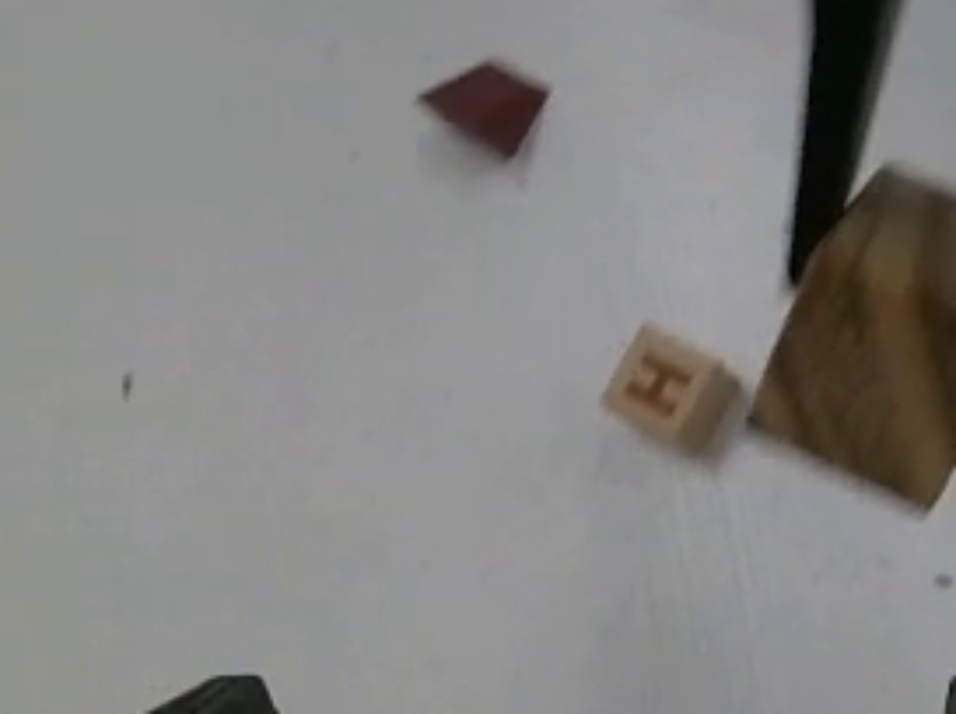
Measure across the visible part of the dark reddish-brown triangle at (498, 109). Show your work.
Real size ≈ 3.3 cm
Opposite edges: (447, 84), (532, 126)
Apparent size = √((532 − 447)² + (126 − 84)²) = 95 px
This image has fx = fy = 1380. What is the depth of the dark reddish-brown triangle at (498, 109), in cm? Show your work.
Distance from the camera = focal length × real size / apparent size = 1380 × 3.3 / 95 = 47.9 cm
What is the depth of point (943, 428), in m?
0.19
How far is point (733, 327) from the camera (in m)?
0.46
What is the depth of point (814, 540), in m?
0.45
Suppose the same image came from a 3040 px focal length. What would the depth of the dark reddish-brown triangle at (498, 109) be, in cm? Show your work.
Distance from the camera = focal length × real size / apparent size = 3040 × 3.3 / 95 = 105.6 cm
